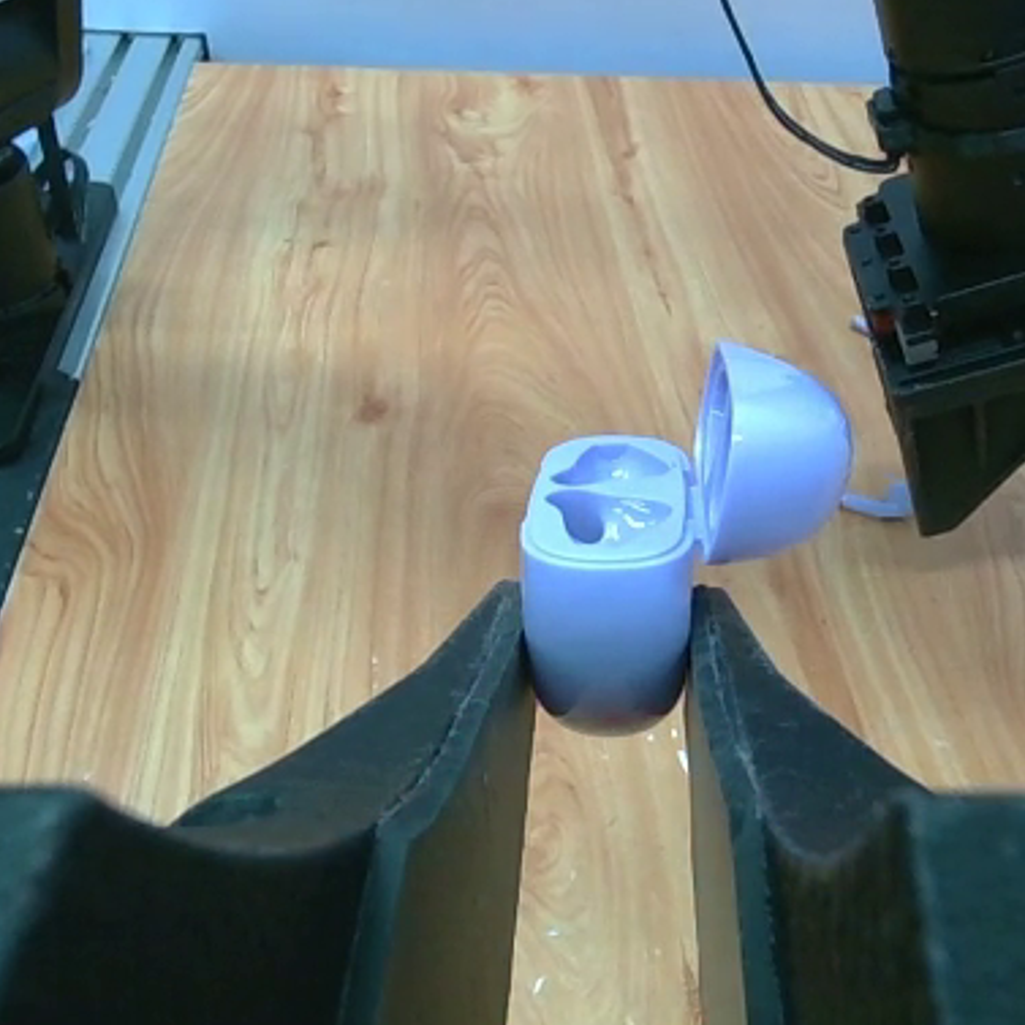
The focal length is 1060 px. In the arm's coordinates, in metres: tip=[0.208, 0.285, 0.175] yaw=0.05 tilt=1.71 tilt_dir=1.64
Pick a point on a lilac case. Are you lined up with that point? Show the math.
Lilac case: pixel (621, 520)
Going straight down, the gripper lands at: (612, 610)
Error right in the image ≈ -0.001 m
Error up in the image ≈ -0.009 m (as if seen from straight overhead; perspective puts the point's pixel above the landing spot)
Image right, in the arm's axes = (cos(yaw), sin(yaw)) = (cos(0.05), sin(0.05)) = (0.999, 0.050)
Image up, in the arm's axes = (-sin(yaw), cos(yaw)) = (-0.050, 0.999)
Move = error right × image right + error up × image up = -0.001 × (0.999, 0.050) + (-0.009) × (-0.050, 0.999) = (-0.001, -0.009) m
New position = tip + move = (0.208, 0.285) + (-0.001, -0.009) = (0.207, 0.276) m
Length of the move = √((-0.001)² + (-0.009)²) = 0.009 m
Lined up (within 0.02 m)? 0.009 < 0.02, so yes
